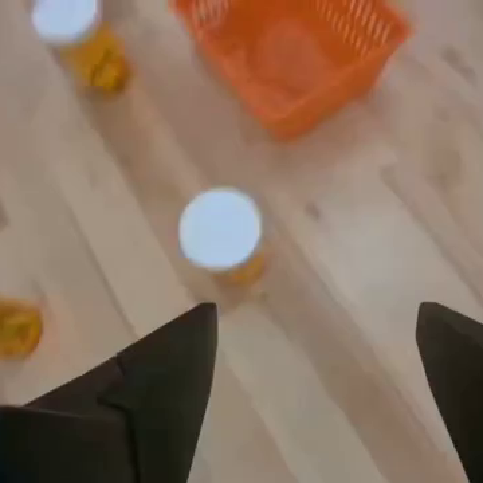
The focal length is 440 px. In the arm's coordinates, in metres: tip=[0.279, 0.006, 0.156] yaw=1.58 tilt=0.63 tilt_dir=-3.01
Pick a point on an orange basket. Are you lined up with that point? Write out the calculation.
Orange basket: pixel (299, 52)
Going straight down, the gripper lands at: (319, 344)
Offset right in the picture ≈ -0.009 m
Offset up in the picture ≈ 0.219 m
Picture right, in the arm's axes = (cos(yaw), sin(yaw)) = (cos(1.58), sin(1.58)) = (-0.009, 1.000)
Picture up, in the arm's axes = (-sin(yaw), cos(yaw)) = (-1.000, -0.009)
Move = offset right × picture right + offset up × picture up = -0.009 × (-0.009, 1.000) + 0.219 × (-1.000, -0.009) = (-0.219, -0.011) m
Goal = tip + move = (0.279, 0.006) + (-0.219, -0.011) = (0.060, -0.005) m
Distance to move = √((-0.219)² + (-0.011)²) = 0.219 m
Lined up (within 0.02 m)? 0.219 ≥ 0.02, so no
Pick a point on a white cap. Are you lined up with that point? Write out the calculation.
White cap: pixel (219, 220)
Going straight down, the gripper lands at: (319, 344)
Offset right in the picture ≈ -0.051 m
Offset up in the picture ≈ 0.062 m
Picture right, in the arm's axes = (cos(yaw), sin(yaw)) = (cos(1.58), sin(1.58)) = (-0.009, 1.000)
Picture up, in the arm's axes = (-sin(yaw), cos(yaw)) = (-1.000, -0.009)
Move = offset right × picture right + offset up × picture up = -0.051 × (-0.009, 1.000) + 0.062 × (-1.000, -0.009) = (-0.062, -0.052) m
Goal = tip + move = (0.279, 0.006) + (-0.062, -0.052) = (0.217, -0.046) m
Distance to move = √((-0.062)² + (-0.052)²) = 0.081 m
Lined up (within 0.02 m)? 0.081 ≥ 0.02, so no
